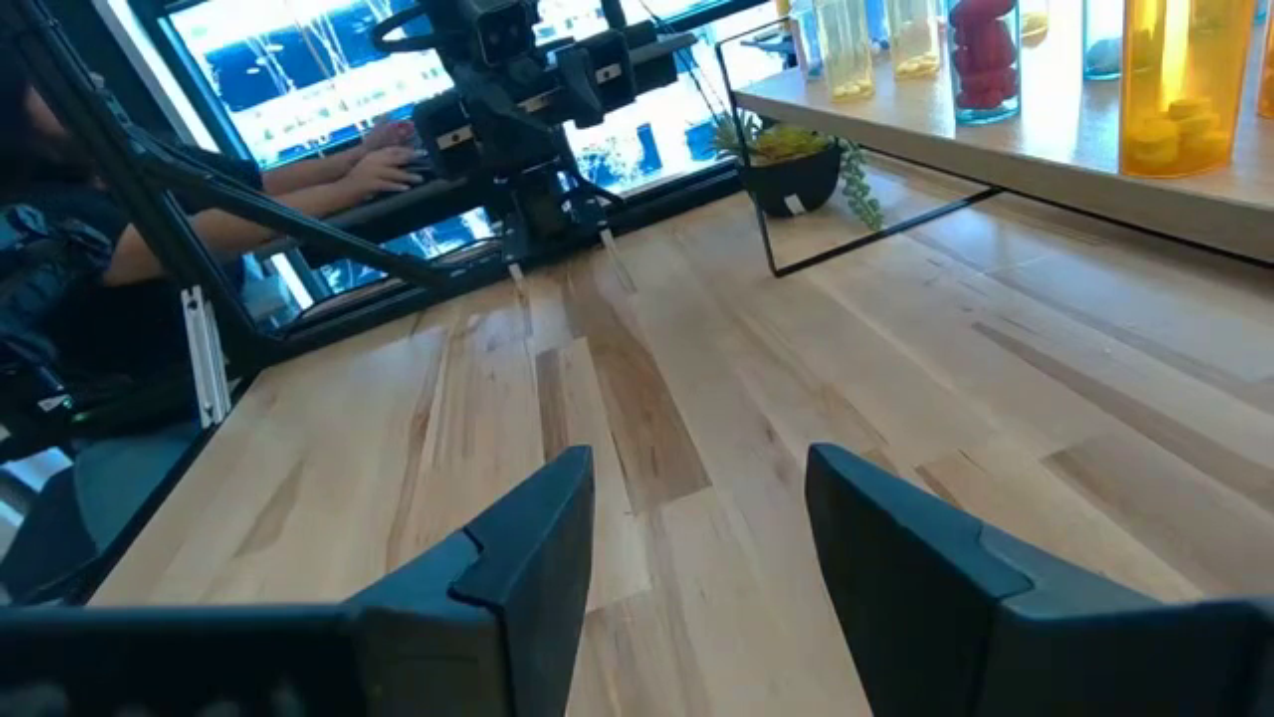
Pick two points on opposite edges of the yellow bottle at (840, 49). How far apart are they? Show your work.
Physical span ≈ 2.4 cm
Edges: (820, 52), (870, 45)
Span in pixels = √((870 − 820)² + (52 − 45)²) = 50 px
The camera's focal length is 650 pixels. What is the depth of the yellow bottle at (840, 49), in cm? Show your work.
Depth = focal length × physical span ÷ span in pixels = 650 × 2.4 ÷ 50 = 31.2 cm
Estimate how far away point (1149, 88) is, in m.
0.155
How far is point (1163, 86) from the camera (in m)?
0.152
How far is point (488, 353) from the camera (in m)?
0.562
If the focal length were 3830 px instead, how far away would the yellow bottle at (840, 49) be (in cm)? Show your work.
Depth = focal length × physical span ÷ span in pixels = 3830 × 2.4 ÷ 50 = 183.8 cm
